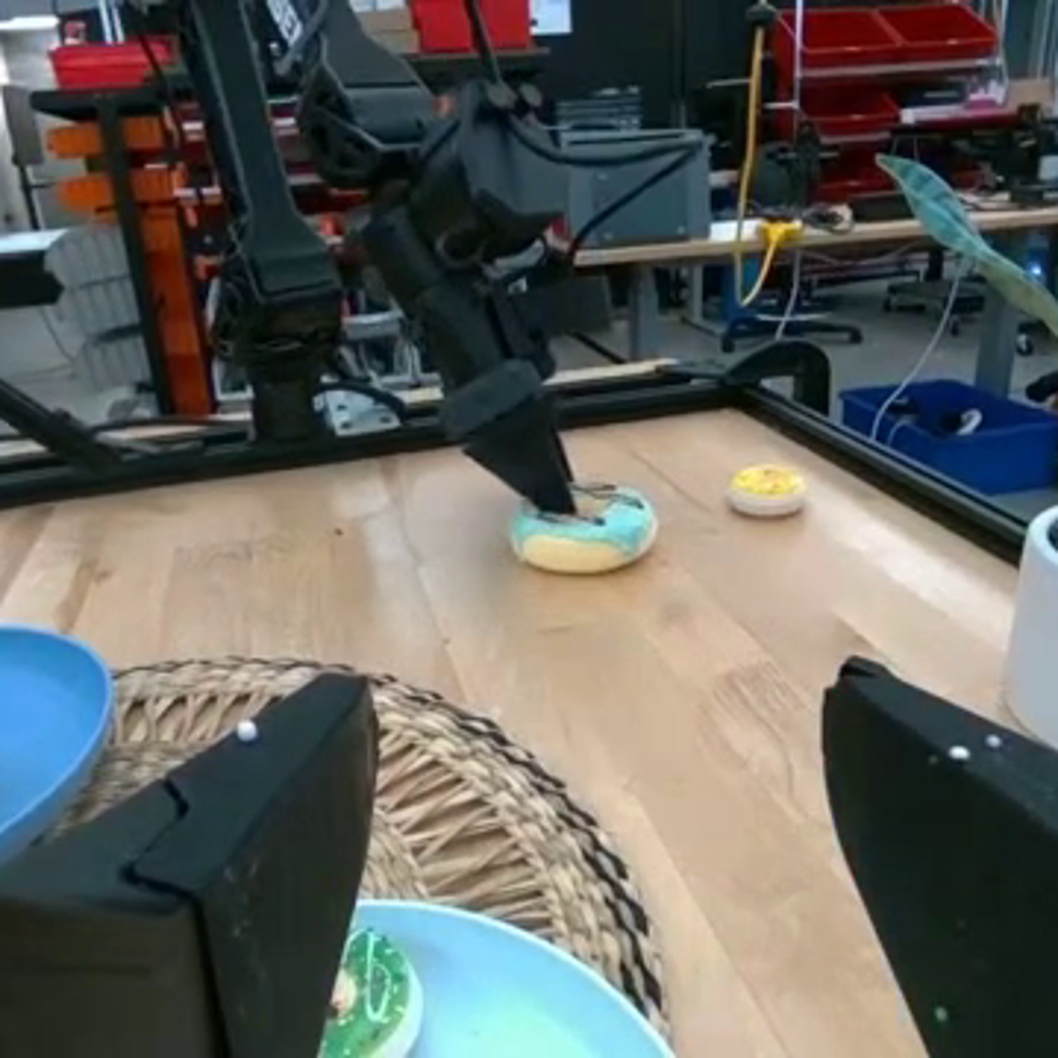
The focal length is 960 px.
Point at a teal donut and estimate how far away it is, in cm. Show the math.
Position in the image: (615, 533)
Opposite edges: (512, 529), (656, 529)
Span in pixels = 656 - 512 = 144 px
Physical span ≈ 7.9 cm
Distance from the camera = focal length × physical span / span in pixels = 960 × 7.9 / 144 = 52.7 cm
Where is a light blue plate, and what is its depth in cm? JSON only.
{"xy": [4, 680], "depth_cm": 40.9}
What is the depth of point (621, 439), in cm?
74.3
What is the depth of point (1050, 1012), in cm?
6.8
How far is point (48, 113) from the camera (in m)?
2.27
